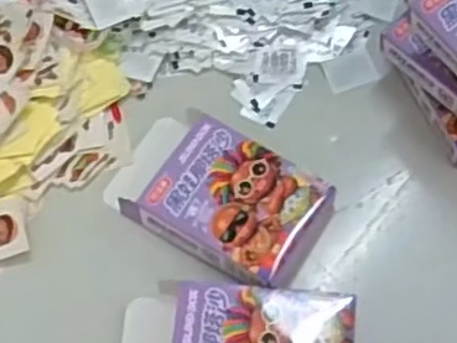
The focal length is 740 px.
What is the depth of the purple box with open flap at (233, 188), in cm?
41.8
